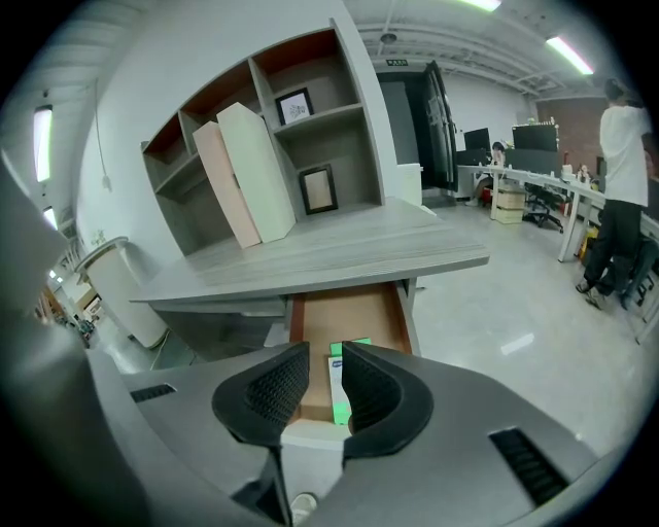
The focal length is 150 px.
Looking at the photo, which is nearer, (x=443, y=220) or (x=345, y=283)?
(x=345, y=283)

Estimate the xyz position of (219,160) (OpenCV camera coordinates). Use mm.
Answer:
(-245, -239, 275)

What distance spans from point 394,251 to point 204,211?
0.80m

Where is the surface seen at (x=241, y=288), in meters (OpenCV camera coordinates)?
(-0.123, 0.035, 0.206)

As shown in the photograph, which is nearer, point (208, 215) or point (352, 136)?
point (352, 136)

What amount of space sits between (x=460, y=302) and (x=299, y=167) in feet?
3.50

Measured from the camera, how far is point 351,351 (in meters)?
0.09

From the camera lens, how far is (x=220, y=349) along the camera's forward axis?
24.85 inches

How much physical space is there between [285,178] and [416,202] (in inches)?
32.58

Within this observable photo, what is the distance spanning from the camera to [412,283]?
0.21 meters

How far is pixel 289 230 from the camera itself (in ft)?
1.34

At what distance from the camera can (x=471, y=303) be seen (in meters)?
0.70

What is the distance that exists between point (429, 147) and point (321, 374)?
12.098ft

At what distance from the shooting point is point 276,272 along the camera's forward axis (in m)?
0.22

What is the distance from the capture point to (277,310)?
0.899 ft

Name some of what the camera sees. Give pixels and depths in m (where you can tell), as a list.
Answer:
- cream binder (247, 169): 0.284 m
- white bin (118, 293)
- person (622, 196)

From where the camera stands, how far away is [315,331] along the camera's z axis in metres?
0.28

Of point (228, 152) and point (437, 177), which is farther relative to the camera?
point (437, 177)
